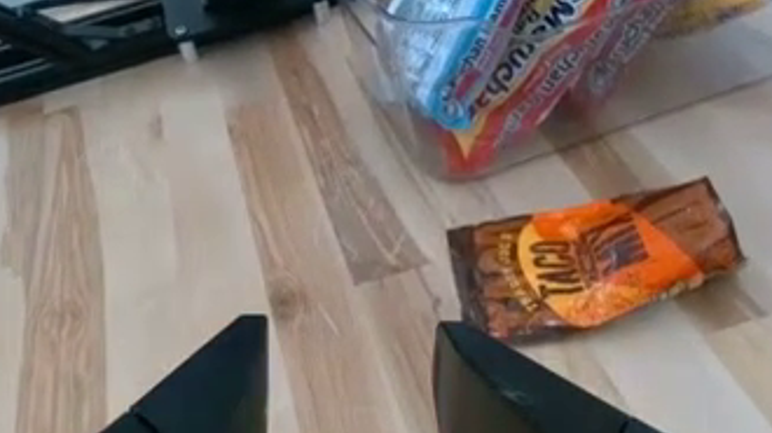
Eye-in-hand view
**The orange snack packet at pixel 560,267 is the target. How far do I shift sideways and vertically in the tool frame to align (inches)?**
Right 4.7 inches / down 3.6 inches.

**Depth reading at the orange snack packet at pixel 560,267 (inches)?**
About 14.1 inches.

